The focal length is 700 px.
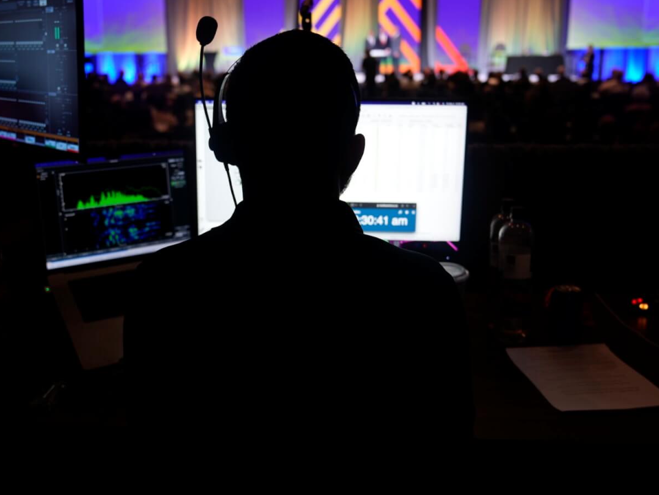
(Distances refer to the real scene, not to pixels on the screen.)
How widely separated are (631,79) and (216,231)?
13.4 meters

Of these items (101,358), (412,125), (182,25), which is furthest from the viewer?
(182,25)

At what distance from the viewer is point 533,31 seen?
1247 cm

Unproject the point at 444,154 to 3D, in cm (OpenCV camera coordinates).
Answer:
(28, -23, 175)

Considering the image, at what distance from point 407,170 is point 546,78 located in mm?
9791

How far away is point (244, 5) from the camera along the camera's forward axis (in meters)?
12.6

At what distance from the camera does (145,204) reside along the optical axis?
1633mm

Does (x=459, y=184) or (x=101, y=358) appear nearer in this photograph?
(x=101, y=358)

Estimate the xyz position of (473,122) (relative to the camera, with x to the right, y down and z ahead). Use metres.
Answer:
(1.08, -0.95, 5.39)

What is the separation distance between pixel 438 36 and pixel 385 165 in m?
11.5

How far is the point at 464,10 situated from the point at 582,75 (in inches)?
95.0

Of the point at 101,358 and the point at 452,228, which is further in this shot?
the point at 452,228

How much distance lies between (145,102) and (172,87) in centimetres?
332

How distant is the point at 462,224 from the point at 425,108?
1.11 feet

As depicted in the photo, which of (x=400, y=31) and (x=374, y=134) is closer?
(x=374, y=134)

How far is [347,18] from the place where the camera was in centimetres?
1284

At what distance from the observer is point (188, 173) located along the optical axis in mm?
1706

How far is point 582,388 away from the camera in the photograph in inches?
55.5

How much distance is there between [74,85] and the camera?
4.83 feet

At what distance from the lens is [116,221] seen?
1.58 m

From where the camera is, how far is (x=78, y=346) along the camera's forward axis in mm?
1434

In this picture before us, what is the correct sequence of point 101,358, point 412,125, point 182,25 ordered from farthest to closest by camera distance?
point 182,25 > point 412,125 > point 101,358

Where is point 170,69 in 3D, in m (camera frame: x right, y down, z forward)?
(-2.98, -3.34, 12.83)
